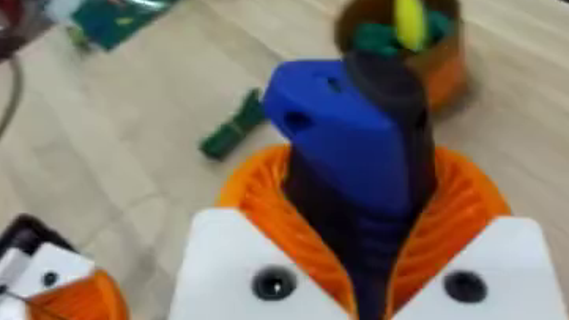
how far away is the spot at [120, 270] from the camera in this shot
Use centimetres. Round it. Reply in plain English. Around 65 centimetres.
Tell me which of the spot at [155, 193] and the spot at [442, 35] is more distant from the lens. Reply in plain English. The spot at [155, 193] is more distant.
Need depth of the orange bucket from the camera. Use centimetres. Round it. Reply in plain English. (Use "n/a" if it's out of view.) Somewhere near 55 centimetres.
